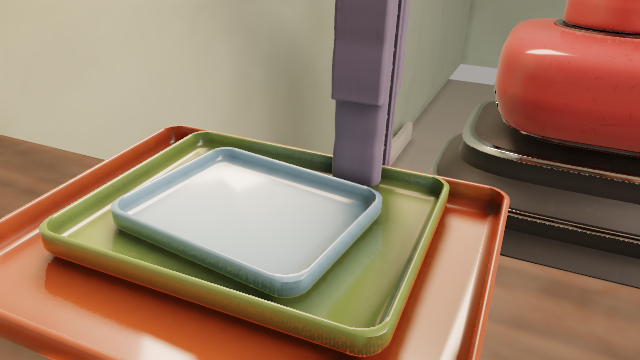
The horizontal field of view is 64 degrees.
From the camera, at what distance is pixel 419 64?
9.023 ft

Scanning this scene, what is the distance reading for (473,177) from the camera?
0.82 meters

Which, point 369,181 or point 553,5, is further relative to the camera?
point 553,5

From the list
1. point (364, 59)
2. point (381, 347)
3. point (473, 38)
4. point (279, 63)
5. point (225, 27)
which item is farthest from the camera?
point (473, 38)

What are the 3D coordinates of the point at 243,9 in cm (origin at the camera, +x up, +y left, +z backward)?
(34.1, 15.3, -102.5)

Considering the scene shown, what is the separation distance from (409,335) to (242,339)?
58 mm

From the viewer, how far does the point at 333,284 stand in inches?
7.67

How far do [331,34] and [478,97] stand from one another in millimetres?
2222

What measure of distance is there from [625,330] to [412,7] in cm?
222.5

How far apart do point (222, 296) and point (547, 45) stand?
62.9cm

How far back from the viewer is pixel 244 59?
1067 millimetres

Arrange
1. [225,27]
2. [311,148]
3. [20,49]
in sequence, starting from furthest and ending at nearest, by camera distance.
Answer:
[311,148] → [225,27] → [20,49]

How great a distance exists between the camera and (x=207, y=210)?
0.23 m

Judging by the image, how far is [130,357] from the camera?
169 mm

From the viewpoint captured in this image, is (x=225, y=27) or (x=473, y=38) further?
(x=473, y=38)

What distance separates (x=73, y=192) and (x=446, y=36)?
11.188 ft

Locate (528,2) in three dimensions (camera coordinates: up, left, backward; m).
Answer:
(1.381, -1.622, -3.988)

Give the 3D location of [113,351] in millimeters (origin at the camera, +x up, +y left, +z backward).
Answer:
(-57, 69, -172)

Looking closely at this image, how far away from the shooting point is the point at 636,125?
0.64 metres

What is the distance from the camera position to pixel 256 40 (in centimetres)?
109.7

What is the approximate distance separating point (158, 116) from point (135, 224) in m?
0.68

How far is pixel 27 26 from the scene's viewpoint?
60.0 centimetres

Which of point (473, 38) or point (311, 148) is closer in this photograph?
point (311, 148)
